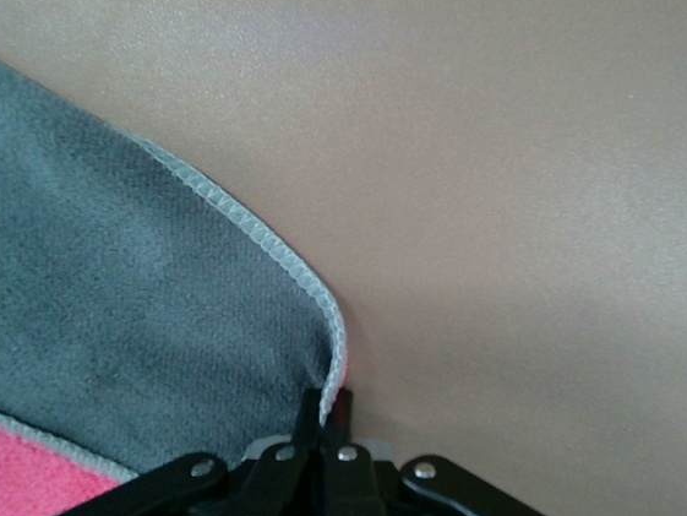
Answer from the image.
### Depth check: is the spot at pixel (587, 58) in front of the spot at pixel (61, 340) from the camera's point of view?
yes

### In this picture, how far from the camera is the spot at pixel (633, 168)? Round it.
6 in

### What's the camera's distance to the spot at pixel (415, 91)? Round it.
6 in

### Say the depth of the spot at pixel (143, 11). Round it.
5 in

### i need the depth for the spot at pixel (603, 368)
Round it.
6 in

